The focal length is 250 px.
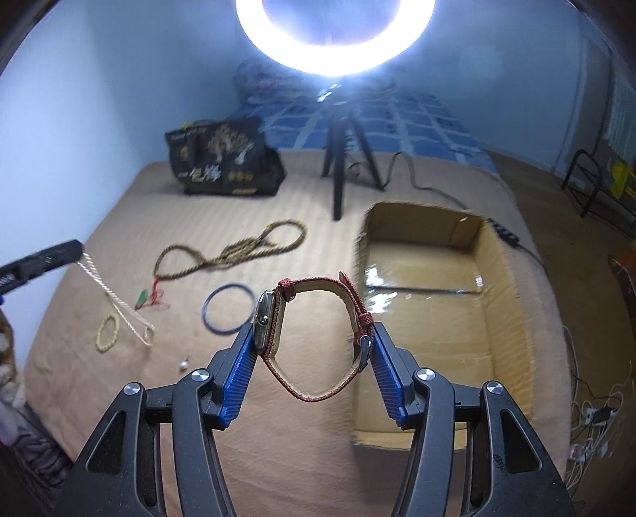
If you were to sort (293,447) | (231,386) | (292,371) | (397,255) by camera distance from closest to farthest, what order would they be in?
(231,386) → (293,447) → (292,371) → (397,255)

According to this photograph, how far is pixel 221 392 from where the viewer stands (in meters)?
0.07

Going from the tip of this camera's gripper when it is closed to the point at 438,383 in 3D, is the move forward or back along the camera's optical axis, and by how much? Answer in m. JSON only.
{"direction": "back", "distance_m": 0.063}

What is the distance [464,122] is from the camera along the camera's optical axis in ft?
3.83

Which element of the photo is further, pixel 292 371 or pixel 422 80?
pixel 422 80

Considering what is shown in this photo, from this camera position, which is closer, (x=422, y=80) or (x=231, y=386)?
(x=231, y=386)

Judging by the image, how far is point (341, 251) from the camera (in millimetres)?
328

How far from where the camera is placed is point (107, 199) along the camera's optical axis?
474 millimetres

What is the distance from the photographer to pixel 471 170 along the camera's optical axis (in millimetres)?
452

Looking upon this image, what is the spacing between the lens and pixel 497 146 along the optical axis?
47.09 inches

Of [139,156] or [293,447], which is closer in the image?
[293,447]

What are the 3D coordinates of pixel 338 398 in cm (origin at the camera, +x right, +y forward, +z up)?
(2.4, 21.0, -13.0)

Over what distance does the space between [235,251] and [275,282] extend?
0.08 meters

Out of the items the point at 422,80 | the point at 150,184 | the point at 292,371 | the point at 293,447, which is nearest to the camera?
the point at 293,447

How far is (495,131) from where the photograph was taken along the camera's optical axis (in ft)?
3.67

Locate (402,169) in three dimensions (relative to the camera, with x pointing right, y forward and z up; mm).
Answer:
(183, 454, 195)

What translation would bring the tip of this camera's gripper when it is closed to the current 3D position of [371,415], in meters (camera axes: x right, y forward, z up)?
(0.053, 0.061, -0.104)

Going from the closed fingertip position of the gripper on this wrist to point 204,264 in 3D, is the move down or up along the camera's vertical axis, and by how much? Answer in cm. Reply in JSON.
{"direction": "up", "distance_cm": 3.7}

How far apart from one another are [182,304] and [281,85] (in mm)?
1031

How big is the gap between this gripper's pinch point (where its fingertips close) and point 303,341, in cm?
13.1

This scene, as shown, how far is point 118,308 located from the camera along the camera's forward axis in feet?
0.97

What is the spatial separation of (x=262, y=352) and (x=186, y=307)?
0.775 ft

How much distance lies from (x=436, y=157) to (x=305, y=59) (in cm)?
41.4

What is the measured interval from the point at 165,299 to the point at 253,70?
105.1 centimetres

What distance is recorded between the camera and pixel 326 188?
428mm

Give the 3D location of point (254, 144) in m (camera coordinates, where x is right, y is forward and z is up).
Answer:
(-0.096, 0.361, 0.196)

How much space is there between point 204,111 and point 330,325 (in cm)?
96.9
